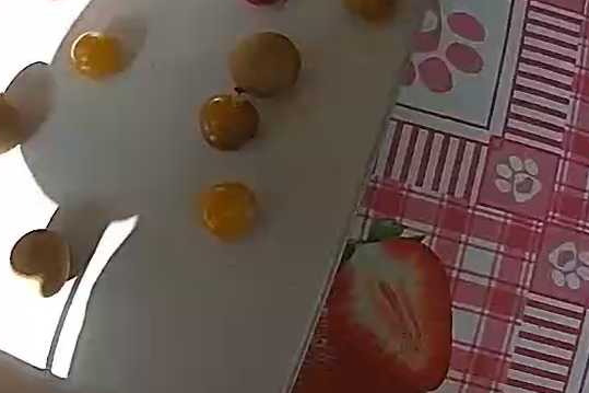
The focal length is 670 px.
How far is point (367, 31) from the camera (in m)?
0.27
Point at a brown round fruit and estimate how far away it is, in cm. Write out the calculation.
Location: (266, 59)
Edges: (228, 64), (301, 64)
Apparent size = 301 - 228 = 73 px
Actual size ≈ 2.8 cm
Distance = focal length × actual size / apparent size = 670 × 2.8 / 73 = 25.7 cm
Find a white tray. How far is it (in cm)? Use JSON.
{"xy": [139, 391], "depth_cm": 25.9}
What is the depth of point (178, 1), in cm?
28.0
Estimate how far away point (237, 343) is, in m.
0.26
